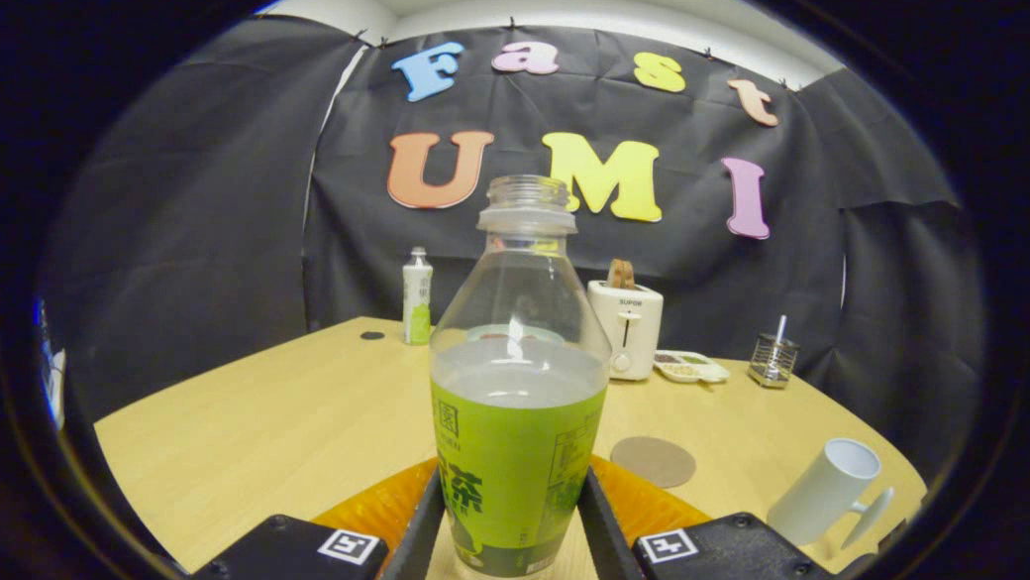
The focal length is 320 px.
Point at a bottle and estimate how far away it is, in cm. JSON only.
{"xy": [518, 348], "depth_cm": 9.3}
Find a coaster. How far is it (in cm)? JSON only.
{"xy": [650, 457], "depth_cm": 29.1}
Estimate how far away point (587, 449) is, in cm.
10.6
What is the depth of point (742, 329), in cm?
74.7
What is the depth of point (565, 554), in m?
0.164
